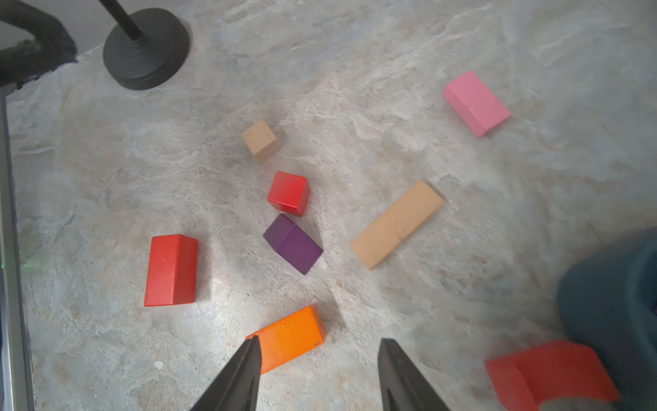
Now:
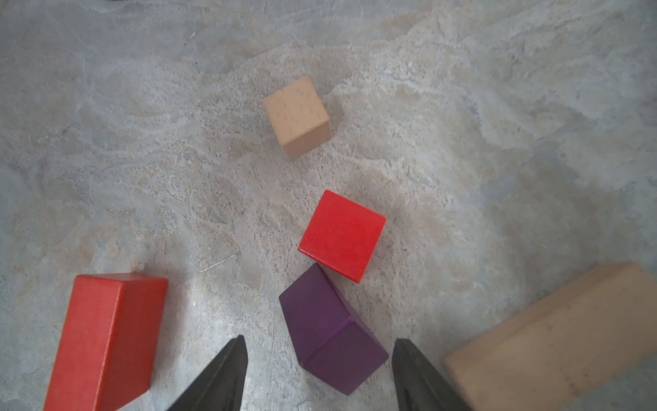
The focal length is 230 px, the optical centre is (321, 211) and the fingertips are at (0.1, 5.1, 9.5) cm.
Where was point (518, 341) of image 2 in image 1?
[376, 223]
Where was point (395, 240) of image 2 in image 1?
[320, 194]
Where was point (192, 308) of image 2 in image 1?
[214, 252]
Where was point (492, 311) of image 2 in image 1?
[370, 218]
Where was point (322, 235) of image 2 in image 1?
[278, 191]
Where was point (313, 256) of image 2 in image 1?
[275, 200]
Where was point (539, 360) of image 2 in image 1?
[385, 229]
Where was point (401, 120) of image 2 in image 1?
[316, 133]
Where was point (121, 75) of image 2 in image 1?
[153, 133]
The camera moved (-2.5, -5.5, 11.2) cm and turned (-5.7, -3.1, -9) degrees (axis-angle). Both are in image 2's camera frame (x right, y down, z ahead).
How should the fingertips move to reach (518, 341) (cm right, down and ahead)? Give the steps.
In image 1: (376, 223)
Lens distortion: small
Corrected for the turn = (376, 223) rotated by (5.7, 3.1, 9) degrees = (388, 210)
Disparity in y = 210 - 341 = -131 px
Pixels from centre = 210 - 211 = -1 px
Depth = (focal length * move down - pixels from centre * move ahead) / disparity = (230 * (-5.5) - (-1) * 11.2) / (-131) = (-1265 - (-11.2)) / (-131) = -1253.8 / (-131) = 9.6 cm
Right of the camera: about 8.3 cm
Down from the camera: about 5.0 cm
Offset = (right, down, depth) - fingertips = (8.3, 5.0, 9.6) - (0.1, 5.1, 9.5) = (8.2, -0.1, 0.1) cm
Is that point where the fingertips would close? no
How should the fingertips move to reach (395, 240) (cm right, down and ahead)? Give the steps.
In image 1: (320, 194)
Lens distortion: small
Corrected for the turn = (320, 194) rotated by (5.7, 3.1, 9) degrees = (337, 172)
Disparity in y = 172 - 240 = -68 px
Pixels from centre = 172 - 211 = -39 px
Depth = (focal length * move down - pixels from centre * move ahead) / disparity = (230 * (-5.5) - (-39) * 11.2) / (-68) = (-1265 - (-436.8)) / (-68) = -828.2 / (-68) = 12.2 cm
Right of the camera = (x - centre x) * depth / focal length = (395 - 321) * 12.2 / 230 = 3.9 cm
Down from the camera = (y - centre y) * depth / focal length = (240 - 211) * 12.2 / 230 = 1.5 cm
Offset = (right, down, depth) - fingertips = (3.9, 1.5, 12.2) - (0.1, 5.1, 9.5) = (3.8, -3.6, 2.7) cm
Is that point where the fingertips would close? no
